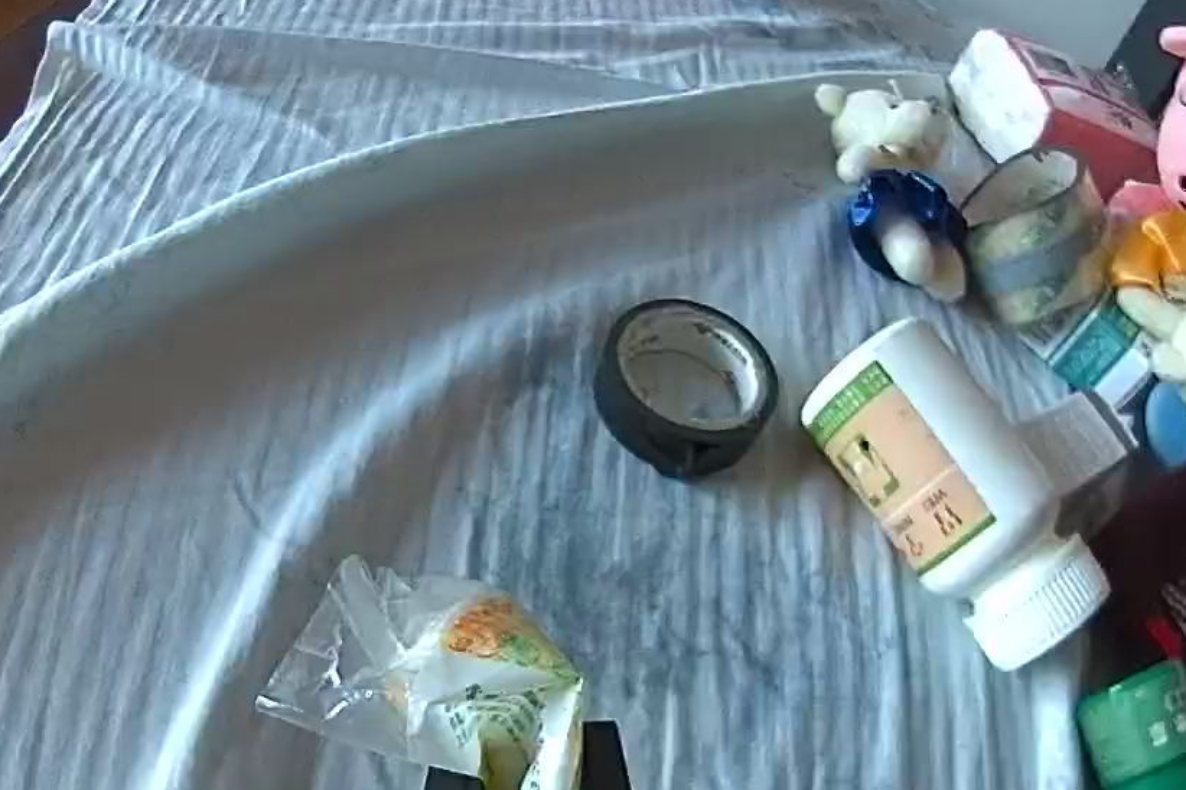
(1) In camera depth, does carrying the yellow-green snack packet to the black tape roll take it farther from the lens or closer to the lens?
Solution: farther
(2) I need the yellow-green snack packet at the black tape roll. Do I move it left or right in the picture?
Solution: right
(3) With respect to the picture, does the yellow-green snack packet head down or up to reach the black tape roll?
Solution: up
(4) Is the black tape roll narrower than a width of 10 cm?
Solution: yes
